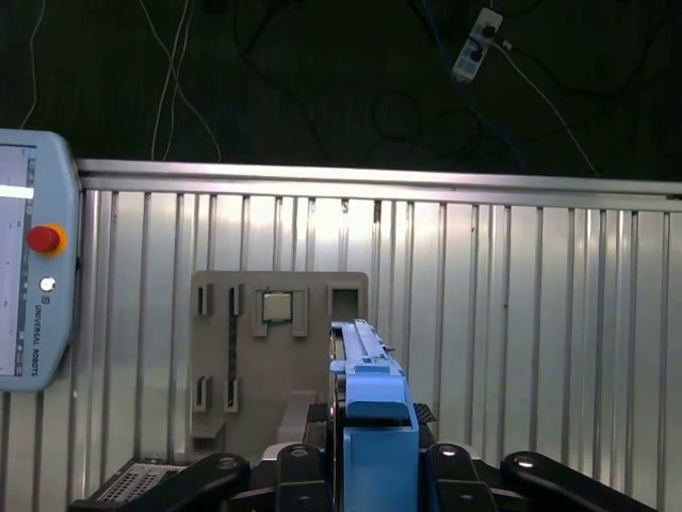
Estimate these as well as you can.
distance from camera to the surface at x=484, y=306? roughly 518 mm
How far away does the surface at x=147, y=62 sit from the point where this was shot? roughly 1359 mm
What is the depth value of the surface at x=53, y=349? roughly 474 mm
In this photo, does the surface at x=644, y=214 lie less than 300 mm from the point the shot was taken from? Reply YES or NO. NO
